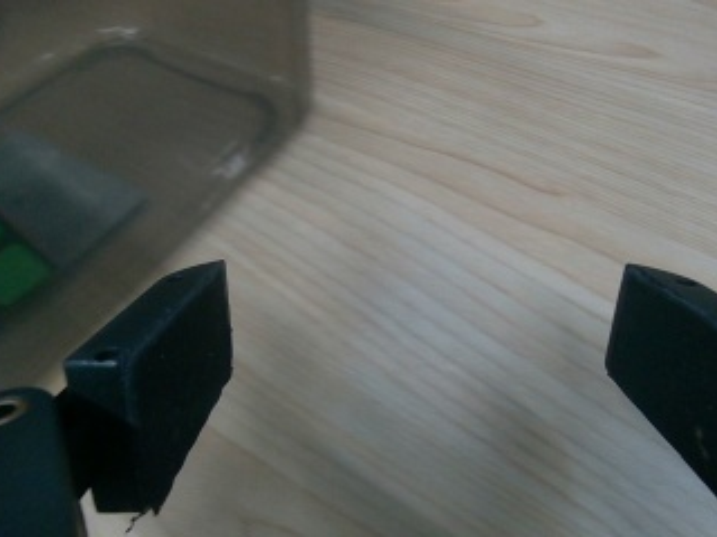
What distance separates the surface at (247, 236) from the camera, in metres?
0.155
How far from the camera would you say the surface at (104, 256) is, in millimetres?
155
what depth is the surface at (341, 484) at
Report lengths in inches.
4.4
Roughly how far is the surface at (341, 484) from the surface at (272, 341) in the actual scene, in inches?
1.6
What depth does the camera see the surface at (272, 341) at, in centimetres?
13.4
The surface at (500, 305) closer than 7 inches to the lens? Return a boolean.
true
